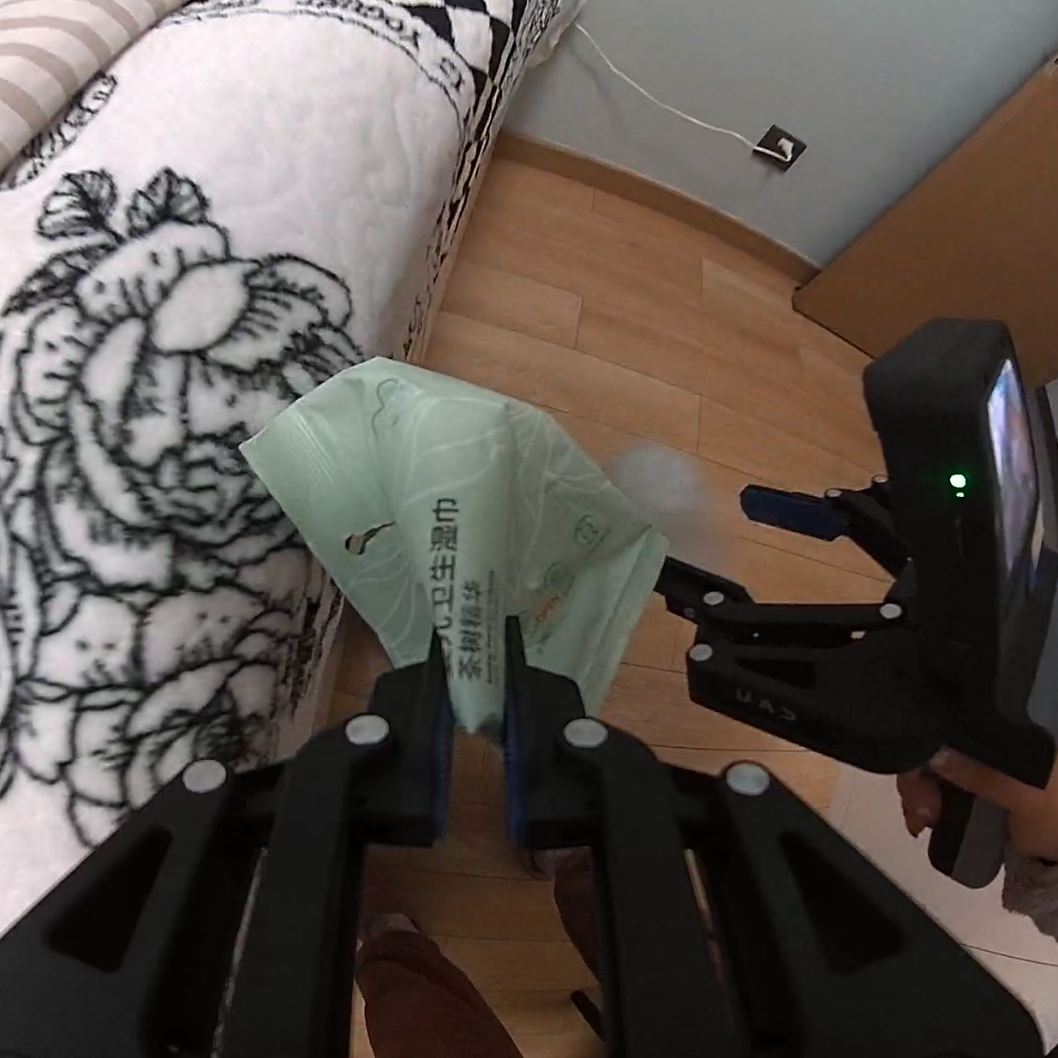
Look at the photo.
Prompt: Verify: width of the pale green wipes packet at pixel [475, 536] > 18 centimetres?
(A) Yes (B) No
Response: (B)

